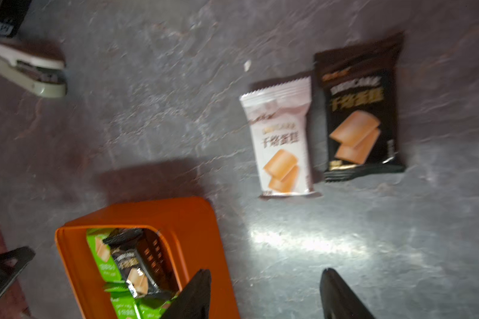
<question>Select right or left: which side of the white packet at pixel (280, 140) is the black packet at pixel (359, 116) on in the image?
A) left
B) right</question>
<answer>B</answer>
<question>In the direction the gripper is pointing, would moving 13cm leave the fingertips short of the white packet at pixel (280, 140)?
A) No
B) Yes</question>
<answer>A</answer>
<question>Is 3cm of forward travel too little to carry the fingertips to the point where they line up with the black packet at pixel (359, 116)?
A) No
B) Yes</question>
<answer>B</answer>
